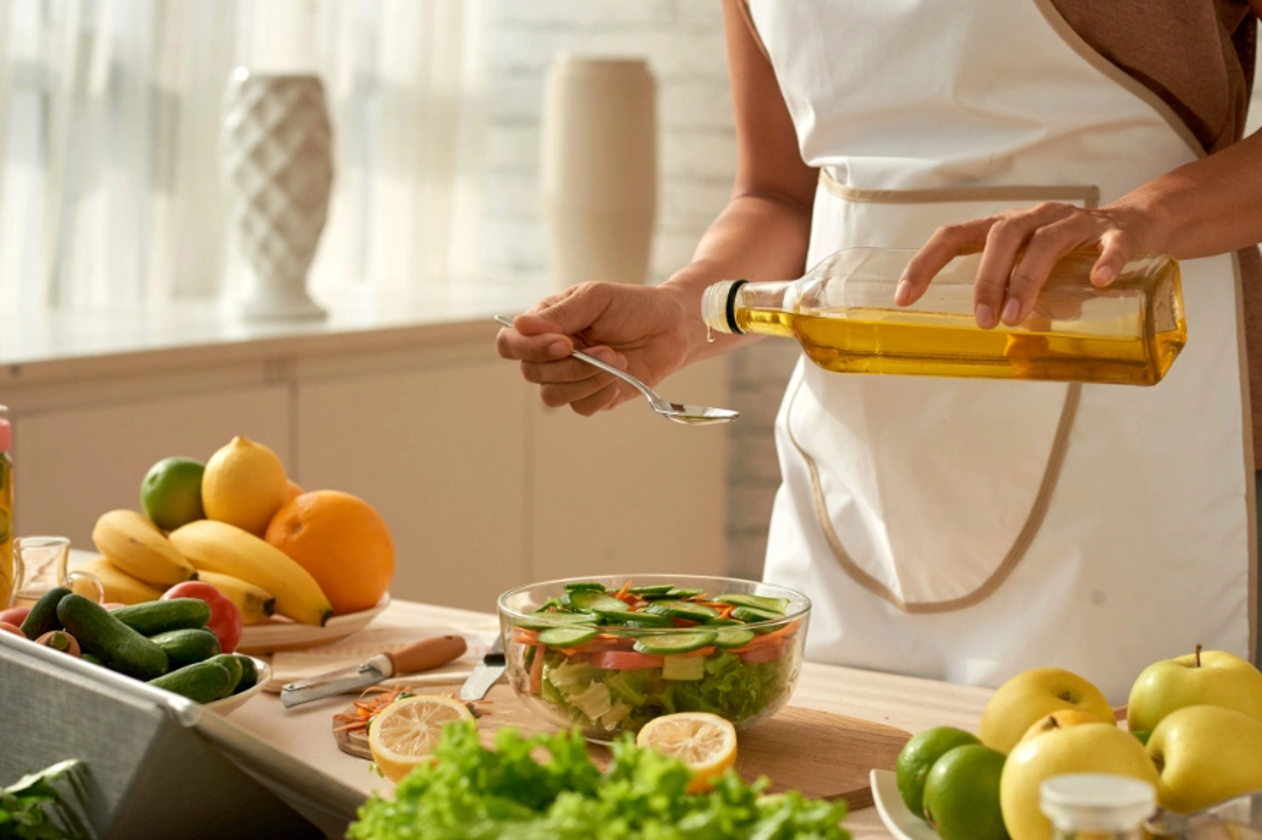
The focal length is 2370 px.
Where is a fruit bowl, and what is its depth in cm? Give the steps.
Location: (651, 650)
Edges: (504, 650), (802, 647)
Apparent size = √((802 − 504)² + (650 − 647)²) = 298 px
Physical size ≈ 17.5 cm
Depth = focal length × physical size ÷ apparent size = 2370 × 17.5 ÷ 298 = 139.2 cm
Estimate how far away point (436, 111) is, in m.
3.58
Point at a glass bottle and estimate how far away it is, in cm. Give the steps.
Location: (949, 326)
Edges: (702, 309), (1183, 331)
Apparent size = √((1183 − 702)² + (331 − 309)²) = 482 px
Physical size ≈ 29.3 cm
Depth = focal length × physical size ÷ apparent size = 2370 × 29.3 ÷ 482 = 144.1 cm
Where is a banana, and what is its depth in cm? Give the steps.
Location: (254, 567)
Edges: (181, 526), (332, 612)
Apparent size = √((332 − 181)² + (612 − 526)²) = 174 px
Physical size ≈ 12.4 cm
Depth = focal length × physical size ÷ apparent size = 2370 × 12.4 ÷ 174 = 168.9 cm
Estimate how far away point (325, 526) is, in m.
1.72
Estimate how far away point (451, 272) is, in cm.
373.2
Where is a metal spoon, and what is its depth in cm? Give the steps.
Location: (654, 399)
Edges: (495, 318), (729, 422)
Apparent size = √((729 − 495)² + (422 − 318)²) = 256 px
Physical size ≈ 17.3 cm
Depth = focal length × physical size ÷ apparent size = 2370 × 17.3 ÷ 256 = 160.2 cm
